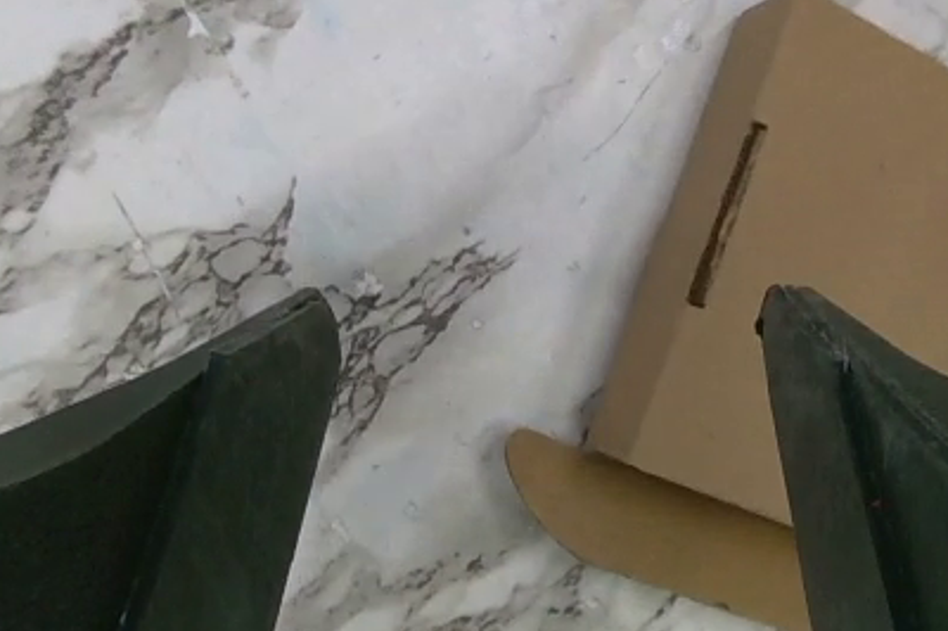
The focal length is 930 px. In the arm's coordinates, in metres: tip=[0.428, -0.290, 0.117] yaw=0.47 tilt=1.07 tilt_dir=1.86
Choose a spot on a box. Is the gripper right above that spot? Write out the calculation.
Box: pixel (856, 169)
Going straight down, the gripper lands at: (448, 323)
Offset right in the image ≈ 0.100 m
Offset up in the image ≈ 0.039 m
Image right, in the arm's axes = (cos(yaw), sin(yaw)) = (cos(0.47), sin(0.47)) = (0.892, 0.453)
Image up, in the arm's axes = (-sin(yaw), cos(yaw)) = (-0.453, 0.892)
Move = offset right × image right + offset up × image up = 0.100 × (0.892, 0.453) + 0.039 × (-0.453, 0.892) = (0.072, 0.080) m
New position = tip + move = (0.428, -0.290) + (0.072, 0.080) = (0.500, -0.210) m
Length of the move = √(0.072² + 0.080²) = 0.108 m
Lined up (within 0.02 m)? 0.108 ≥ 0.02, so no
